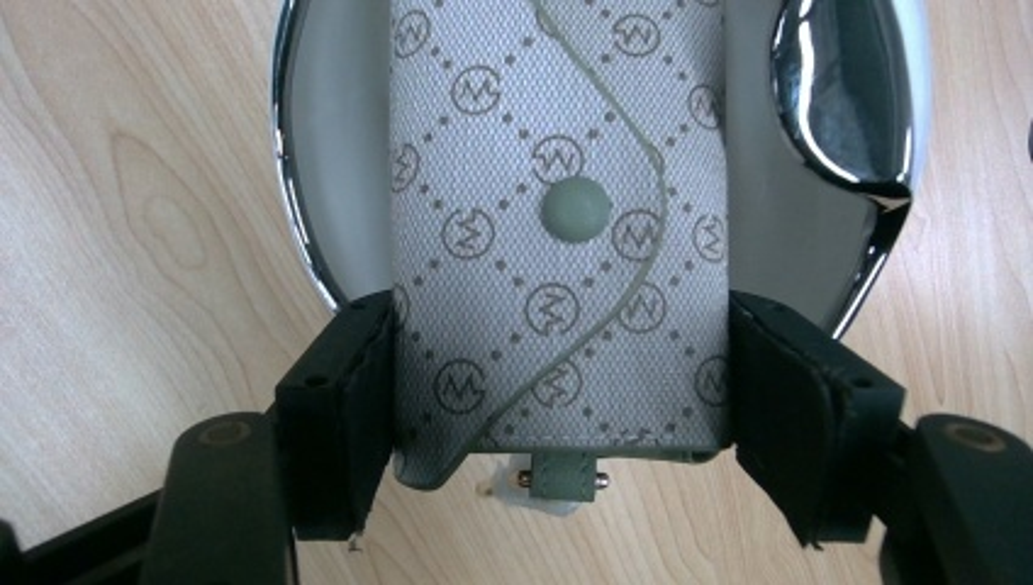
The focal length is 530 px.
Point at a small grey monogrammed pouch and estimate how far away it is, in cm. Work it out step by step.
Pixel: (554, 230)
Opposite edges: (396, 244), (725, 238)
Size in the image = sqrt((725 - 396)^2 + (244 - 238)^2) = 329 px
Real size ≈ 5.3 cm
Depth = focal length * real size / size in the image = 530 * 5.3 / 329 = 8.5 cm
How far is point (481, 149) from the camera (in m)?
0.083
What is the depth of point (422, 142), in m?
0.084
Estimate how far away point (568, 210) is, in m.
0.083
